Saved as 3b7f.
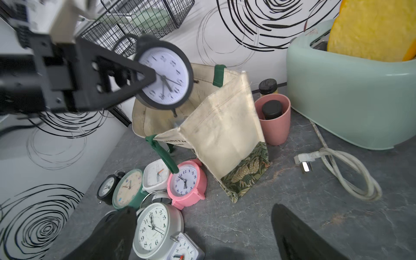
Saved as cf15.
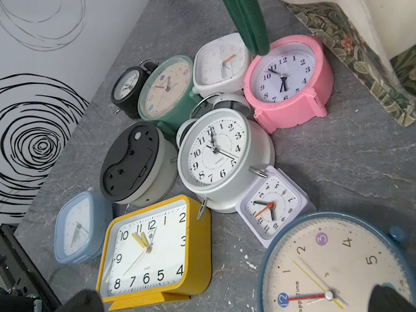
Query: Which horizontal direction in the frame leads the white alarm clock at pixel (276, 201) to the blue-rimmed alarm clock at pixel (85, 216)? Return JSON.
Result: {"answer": "left"}
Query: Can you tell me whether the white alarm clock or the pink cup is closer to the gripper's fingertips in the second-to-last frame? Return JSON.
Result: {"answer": "pink cup"}
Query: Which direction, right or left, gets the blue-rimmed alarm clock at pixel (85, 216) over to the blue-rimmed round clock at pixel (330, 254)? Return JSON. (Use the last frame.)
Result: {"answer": "right"}
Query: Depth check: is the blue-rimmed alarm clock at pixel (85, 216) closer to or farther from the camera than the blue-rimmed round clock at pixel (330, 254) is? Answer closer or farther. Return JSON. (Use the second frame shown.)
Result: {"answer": "farther"}
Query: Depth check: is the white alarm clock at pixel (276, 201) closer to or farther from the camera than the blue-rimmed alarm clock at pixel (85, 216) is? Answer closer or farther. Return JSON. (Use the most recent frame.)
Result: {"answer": "closer"}
